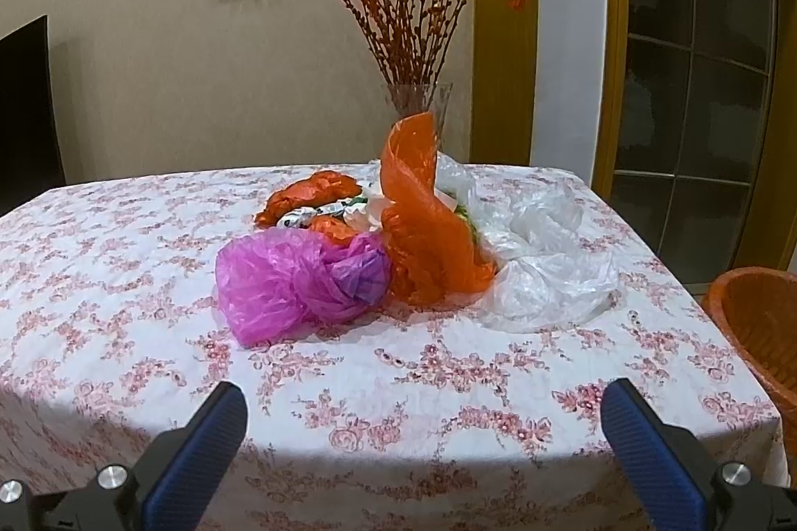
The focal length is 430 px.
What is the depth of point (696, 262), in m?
1.617
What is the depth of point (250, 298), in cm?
30.9
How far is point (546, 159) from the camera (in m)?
1.110
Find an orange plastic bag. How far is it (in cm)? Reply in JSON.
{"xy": [434, 255], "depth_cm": 33.3}
